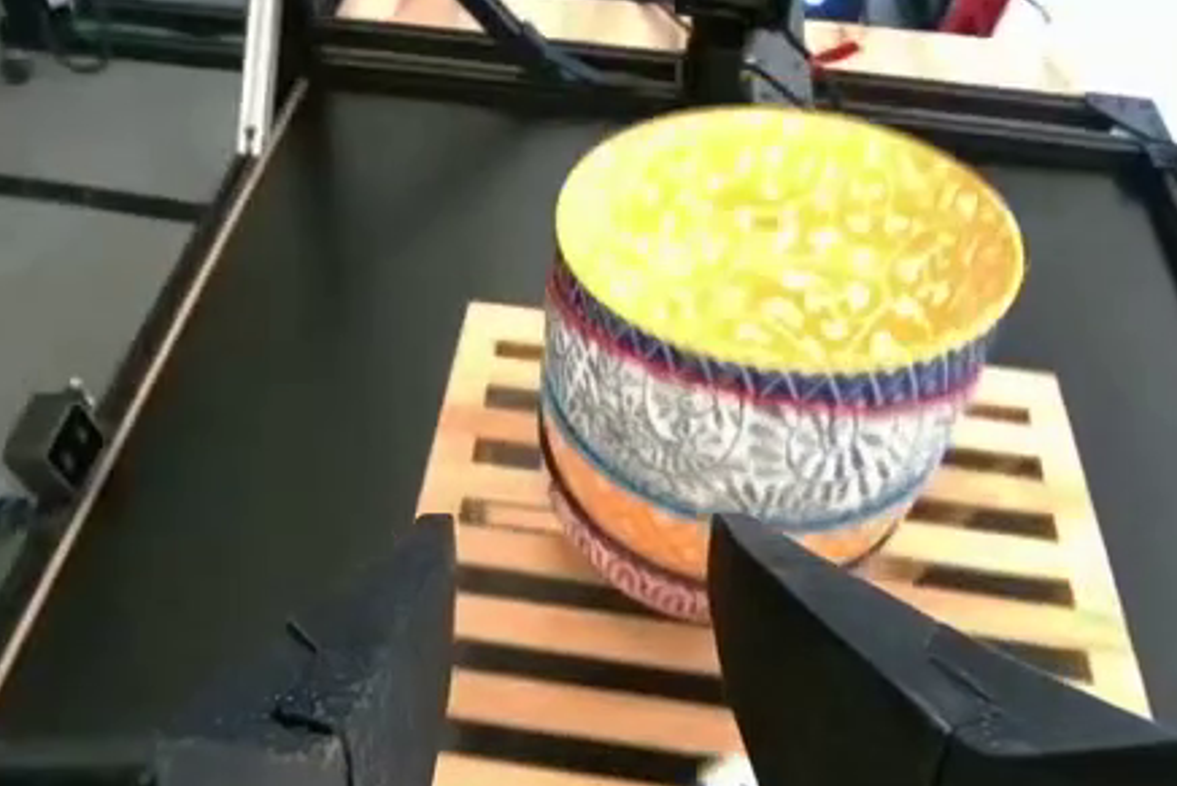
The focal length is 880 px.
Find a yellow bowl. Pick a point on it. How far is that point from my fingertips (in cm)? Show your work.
Where the fingertips would meet: at (608, 563), depth ~ 10.9 cm
Yellow bowl: at (797, 244), depth ~ 26.4 cm
Ahead = object depth - fingertip depth = 26.4 - 10.9 = 15.5 cm
Right of the fingertips ~ 7.2 cm
Down from the fingertips ~ -7.0 cm
Straight-line distance = sqrt(ahead**2 + right**2 + down**2) = sqrt(15.5**2 + 7.2**2 + (-7.0)**2) = 18.5 cm
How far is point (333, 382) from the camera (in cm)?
56.0
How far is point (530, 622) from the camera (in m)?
0.296
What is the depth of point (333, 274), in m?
0.616
